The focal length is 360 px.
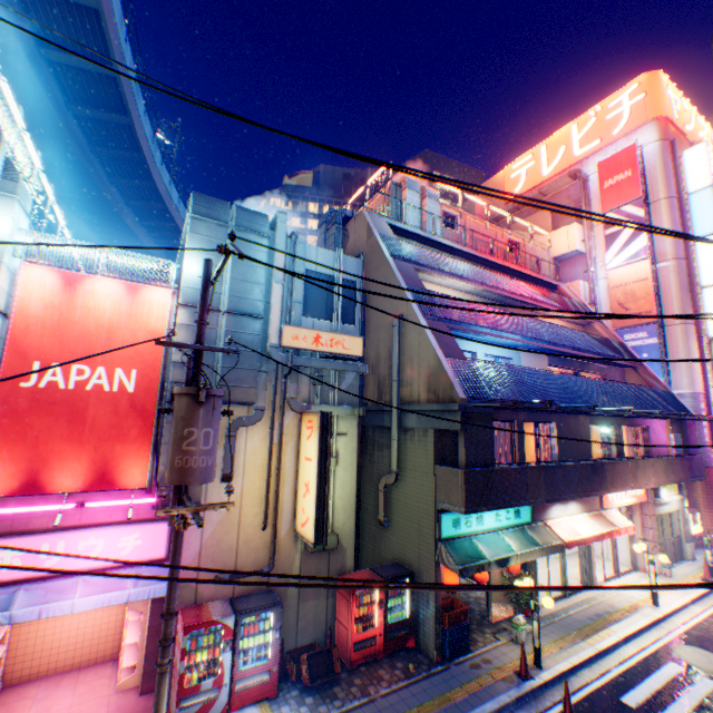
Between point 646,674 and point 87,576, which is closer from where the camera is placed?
point 87,576

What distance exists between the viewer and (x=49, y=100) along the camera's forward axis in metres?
19.2

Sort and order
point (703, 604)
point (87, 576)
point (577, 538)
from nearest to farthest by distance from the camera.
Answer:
point (87, 576)
point (577, 538)
point (703, 604)

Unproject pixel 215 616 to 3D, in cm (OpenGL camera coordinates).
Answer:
(-330, -609, -834)

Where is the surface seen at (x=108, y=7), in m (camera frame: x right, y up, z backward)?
(-11.48, 16.18, -16.52)

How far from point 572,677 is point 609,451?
1085cm

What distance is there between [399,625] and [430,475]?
448 cm

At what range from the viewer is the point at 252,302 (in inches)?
402

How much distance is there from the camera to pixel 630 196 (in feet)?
84.6

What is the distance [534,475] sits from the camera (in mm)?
11727

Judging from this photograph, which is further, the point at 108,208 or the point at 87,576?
the point at 108,208

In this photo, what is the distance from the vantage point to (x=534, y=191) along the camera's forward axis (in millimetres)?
33688

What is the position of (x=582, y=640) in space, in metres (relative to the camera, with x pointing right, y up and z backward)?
(7.22, -9.07, -11.41)

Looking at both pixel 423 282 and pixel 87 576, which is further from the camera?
pixel 423 282

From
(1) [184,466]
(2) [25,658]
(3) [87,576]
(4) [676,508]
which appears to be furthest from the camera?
(4) [676,508]

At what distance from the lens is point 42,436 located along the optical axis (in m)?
7.70

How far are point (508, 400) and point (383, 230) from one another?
9.91 meters

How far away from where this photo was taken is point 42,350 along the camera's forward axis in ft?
25.9

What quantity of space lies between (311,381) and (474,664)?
30.6ft

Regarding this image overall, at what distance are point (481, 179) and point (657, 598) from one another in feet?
211

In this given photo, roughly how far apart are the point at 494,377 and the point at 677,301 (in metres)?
20.4

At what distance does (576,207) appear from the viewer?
3002 cm

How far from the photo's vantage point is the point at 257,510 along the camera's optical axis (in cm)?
996
